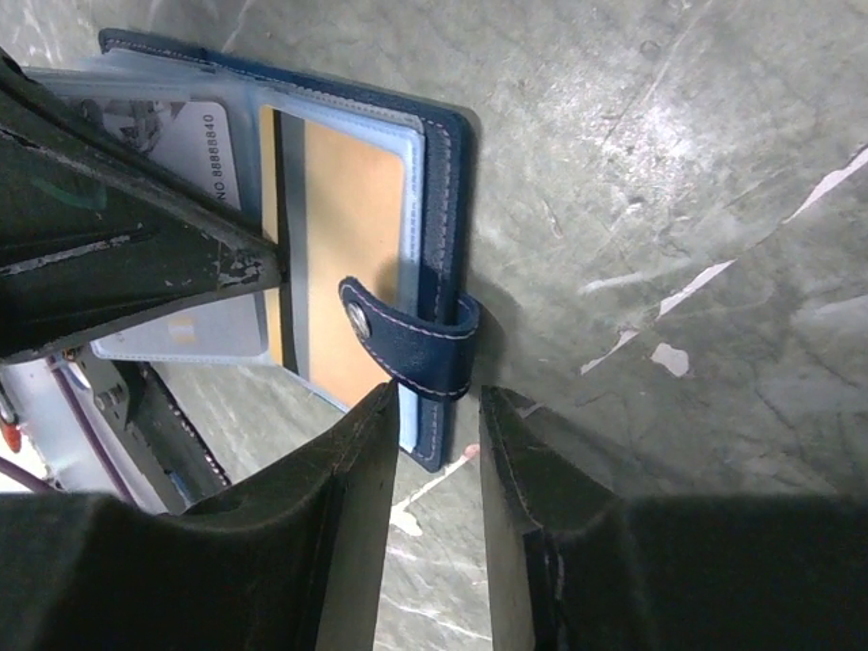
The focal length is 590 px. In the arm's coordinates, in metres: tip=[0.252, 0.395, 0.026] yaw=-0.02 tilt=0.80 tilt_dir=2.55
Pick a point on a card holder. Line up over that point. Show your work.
Card holder: at (418, 339)
Spot straight below the gripper: (436, 396)
Error right in the picture ≈ -0.001 m
Error up in the picture ≈ 0.017 m
Picture right, in the arm's axes = (cos(yaw), sin(yaw)) = (cos(-0.02), sin(-0.02)) = (1.000, -0.020)
Picture up, in the arm's axes = (-sin(yaw), cos(yaw)) = (0.020, 1.000)
Move = error right · picture right + error up · picture up = -0.001 · (1.000, -0.020) + 0.017 · (0.020, 1.000) = (-0.001, 0.017) m
Goal = tip + move = (0.252, 0.395) + (-0.001, 0.017) = (0.251, 0.412) m
Distance to move = √((-0.001)² + 0.017²) = 0.017 m
Lined up already (within 0.02 m)? 0.017 < 0.02, so yes
